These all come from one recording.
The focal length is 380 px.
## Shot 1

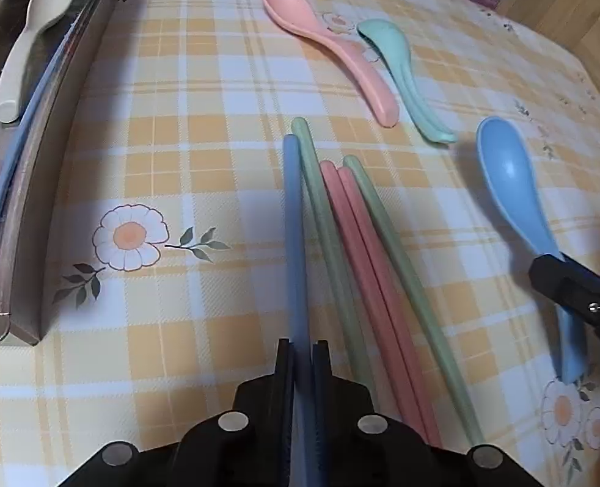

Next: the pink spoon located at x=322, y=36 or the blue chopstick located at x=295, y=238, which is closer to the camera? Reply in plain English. The blue chopstick is the nearer one.
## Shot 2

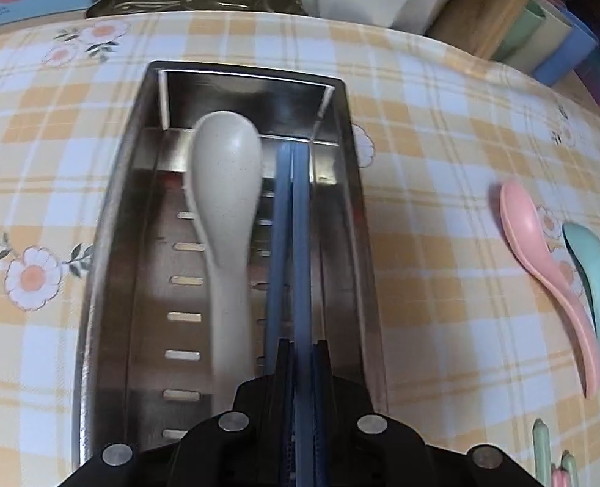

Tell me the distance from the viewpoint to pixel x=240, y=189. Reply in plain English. Depth: 6.5 in.
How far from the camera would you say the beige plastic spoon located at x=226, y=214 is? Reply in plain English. Depth: 6.3 in.
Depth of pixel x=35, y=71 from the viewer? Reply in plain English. The depth is 7.7 in.
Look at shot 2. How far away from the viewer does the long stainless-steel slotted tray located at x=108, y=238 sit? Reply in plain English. 4.5 in or so.
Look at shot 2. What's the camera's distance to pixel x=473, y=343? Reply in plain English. Roughly 6.8 in.
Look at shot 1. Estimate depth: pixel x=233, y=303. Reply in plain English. It's 5.4 in away.
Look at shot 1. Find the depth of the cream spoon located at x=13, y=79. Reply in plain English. The camera is 5.5 in from the cream spoon located at x=13, y=79.
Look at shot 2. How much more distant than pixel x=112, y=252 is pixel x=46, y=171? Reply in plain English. Roughly 1.9 in.
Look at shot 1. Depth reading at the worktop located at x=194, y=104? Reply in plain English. 7.1 in from the camera.
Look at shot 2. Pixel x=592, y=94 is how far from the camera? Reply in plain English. About 17.7 in.
